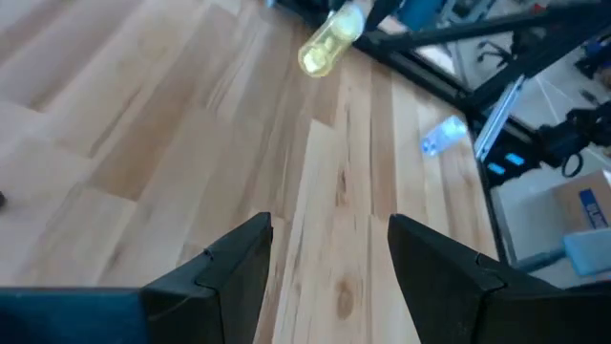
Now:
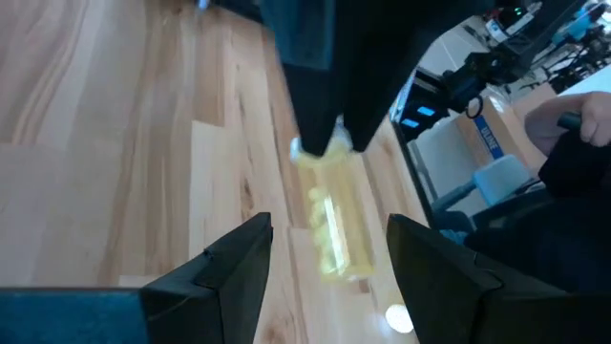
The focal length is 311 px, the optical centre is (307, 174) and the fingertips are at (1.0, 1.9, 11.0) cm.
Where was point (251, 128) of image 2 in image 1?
[353, 135]
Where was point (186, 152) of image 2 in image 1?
[304, 139]
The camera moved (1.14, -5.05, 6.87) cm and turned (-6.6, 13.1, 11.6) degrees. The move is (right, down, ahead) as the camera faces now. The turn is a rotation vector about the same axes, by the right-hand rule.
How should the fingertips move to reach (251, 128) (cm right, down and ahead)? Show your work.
In image 1: (353, 135)
Lens distortion: small
Without the rotation = (353, 135) rotated by (6.6, -13.1, -11.6) degrees = (270, 97)
Parallax in y = 97 − 128 = -31 px
Pixels from centre = 97 − 174 = -77 px
Depth = (focal length × move down − pixels from centre × move ahead) ÷ parallax = (311 × (-5.05) − (-77) × 6.87) ÷ (-31) = (-1570.55 − (-528.99)) ÷ (-31) = -1041.56 ÷ (-31) = 33.6 cm
Right of the camera = (x − centre x) × depth ÷ focal length = (251 − 307) × 33.6 ÷ 311 = -6.1 cm
Down from the camera = (y − centre y) × depth ÷ focal length = (128 − 174) × 33.6 ÷ 311 = -5.0 cm
From the fingertips = (right, down, depth) − fingertips = (-6.1, -5.0, 33.6) − (1.0, 1.9, 11.0) = (-7.1, -6.9, 22.6) cm
Between the fingers? no
